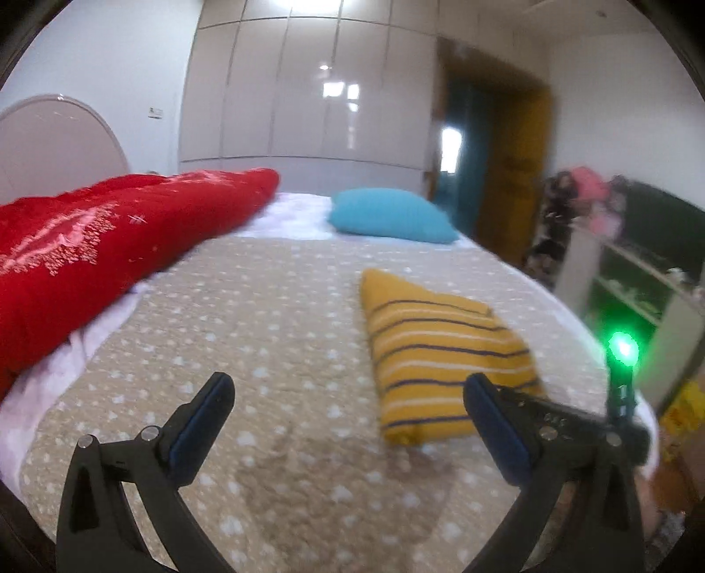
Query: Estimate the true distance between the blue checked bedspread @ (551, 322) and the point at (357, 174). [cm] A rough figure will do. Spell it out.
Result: no blue checked bedspread in this image
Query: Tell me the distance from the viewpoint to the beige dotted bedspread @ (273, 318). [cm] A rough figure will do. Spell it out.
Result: forty centimetres
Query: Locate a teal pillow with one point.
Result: (392, 216)
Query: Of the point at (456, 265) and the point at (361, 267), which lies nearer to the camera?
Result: the point at (361, 267)
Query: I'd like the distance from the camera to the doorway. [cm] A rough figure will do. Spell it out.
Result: two hundred sixty-three centimetres
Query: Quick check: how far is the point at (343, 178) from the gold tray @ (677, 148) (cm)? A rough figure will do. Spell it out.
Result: no gold tray visible
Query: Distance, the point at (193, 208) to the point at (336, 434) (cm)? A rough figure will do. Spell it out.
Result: fifty-eight centimetres
